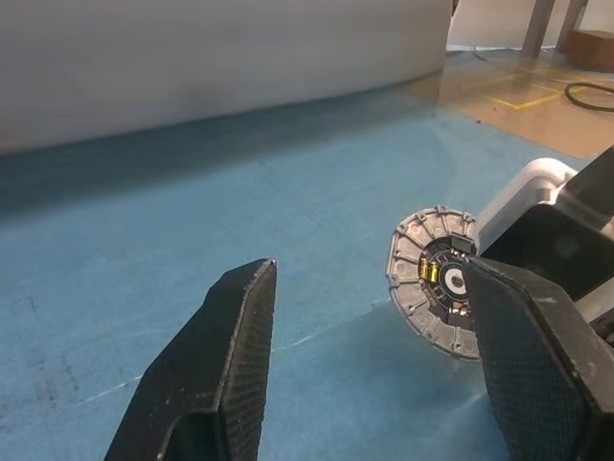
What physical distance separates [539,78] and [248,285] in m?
1.003

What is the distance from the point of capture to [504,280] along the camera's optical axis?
0.271 feet

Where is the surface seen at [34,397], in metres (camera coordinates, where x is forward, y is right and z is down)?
(0.259, -0.154, 0.095)

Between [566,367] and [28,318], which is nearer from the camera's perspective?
[566,367]

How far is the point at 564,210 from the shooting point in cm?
17.1

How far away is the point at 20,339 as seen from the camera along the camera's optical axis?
0.975ft

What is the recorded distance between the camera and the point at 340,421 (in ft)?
0.811

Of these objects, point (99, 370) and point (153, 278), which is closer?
point (99, 370)

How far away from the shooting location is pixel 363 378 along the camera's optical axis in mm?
271

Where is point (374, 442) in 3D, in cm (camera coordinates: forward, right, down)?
(23.6, 3.5, 11.2)

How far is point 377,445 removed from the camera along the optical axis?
0.771ft

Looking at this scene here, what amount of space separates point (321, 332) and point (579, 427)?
9.83 inches

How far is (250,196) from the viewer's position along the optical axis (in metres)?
0.464

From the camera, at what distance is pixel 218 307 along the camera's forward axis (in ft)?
0.261

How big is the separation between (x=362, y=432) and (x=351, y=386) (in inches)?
1.17

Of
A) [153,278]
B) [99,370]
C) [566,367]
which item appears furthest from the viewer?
[153,278]

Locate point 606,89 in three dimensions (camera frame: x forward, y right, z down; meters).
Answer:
(0.845, 0.571, -0.270)

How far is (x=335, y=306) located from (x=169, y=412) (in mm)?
269

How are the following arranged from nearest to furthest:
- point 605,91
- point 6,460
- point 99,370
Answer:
point 6,460
point 99,370
point 605,91

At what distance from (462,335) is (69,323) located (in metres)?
0.253

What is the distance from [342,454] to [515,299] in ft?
0.608

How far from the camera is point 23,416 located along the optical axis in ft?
0.813
